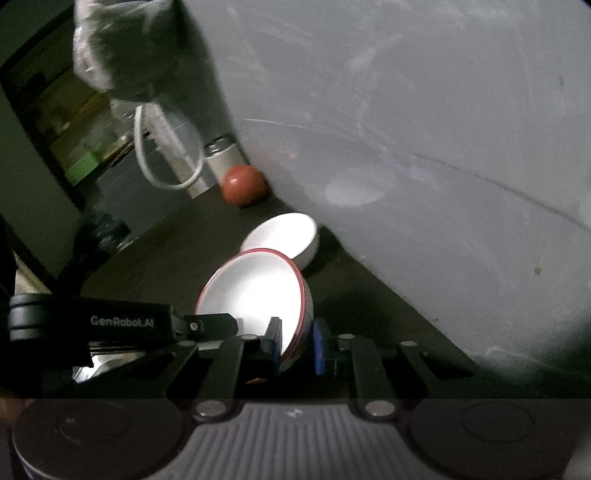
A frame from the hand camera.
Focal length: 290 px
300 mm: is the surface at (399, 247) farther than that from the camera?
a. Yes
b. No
b.
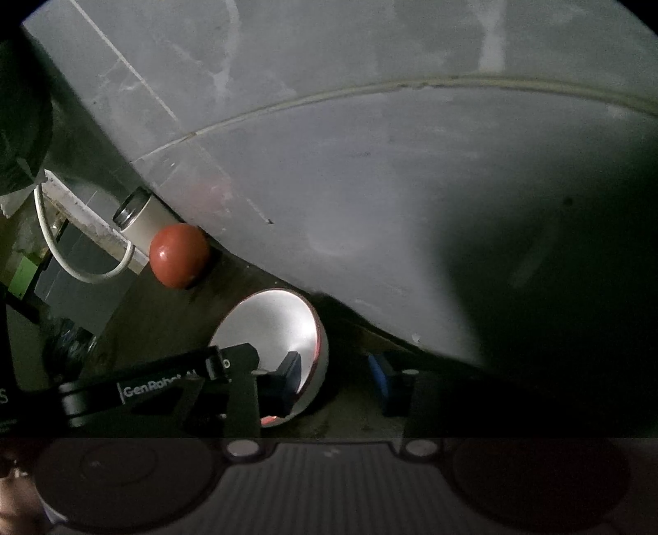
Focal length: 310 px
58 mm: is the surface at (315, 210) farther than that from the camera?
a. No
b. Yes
b.
